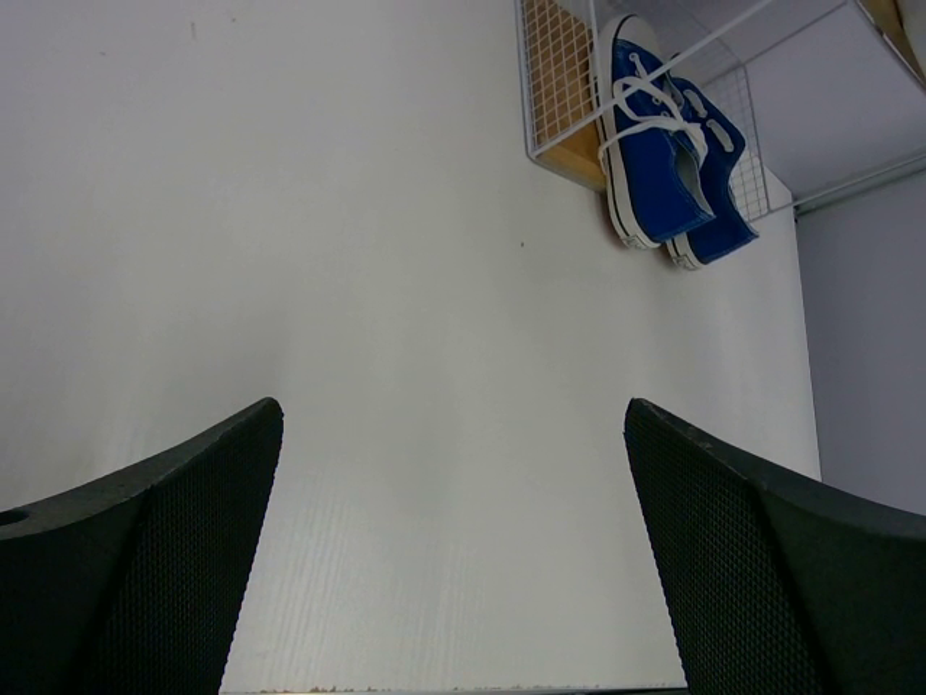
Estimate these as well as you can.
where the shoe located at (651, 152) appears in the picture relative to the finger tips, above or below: above
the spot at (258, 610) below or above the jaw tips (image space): below
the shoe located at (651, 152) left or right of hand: right
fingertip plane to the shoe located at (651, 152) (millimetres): 377
